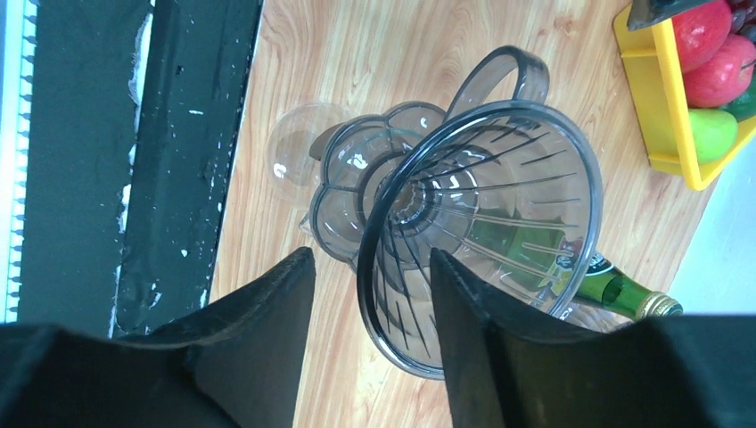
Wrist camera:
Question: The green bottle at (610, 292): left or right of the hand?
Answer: right

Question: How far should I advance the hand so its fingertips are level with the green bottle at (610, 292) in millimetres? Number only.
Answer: 55

